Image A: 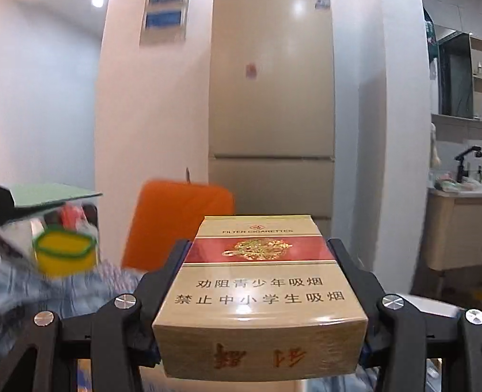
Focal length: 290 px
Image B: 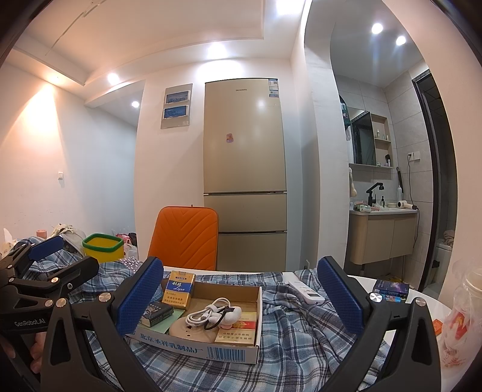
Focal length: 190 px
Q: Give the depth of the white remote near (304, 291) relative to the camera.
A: approx. 33.7 cm
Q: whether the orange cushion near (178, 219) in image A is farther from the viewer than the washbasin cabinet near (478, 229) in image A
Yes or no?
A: no
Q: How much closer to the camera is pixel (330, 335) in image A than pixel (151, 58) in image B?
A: 133.1 cm
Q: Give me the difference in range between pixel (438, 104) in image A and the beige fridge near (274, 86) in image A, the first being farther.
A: approx. 33.2 cm
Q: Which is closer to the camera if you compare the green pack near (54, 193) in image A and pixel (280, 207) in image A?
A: the green pack near (54, 193) in image A
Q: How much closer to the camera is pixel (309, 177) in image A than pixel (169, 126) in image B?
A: 49.7 cm
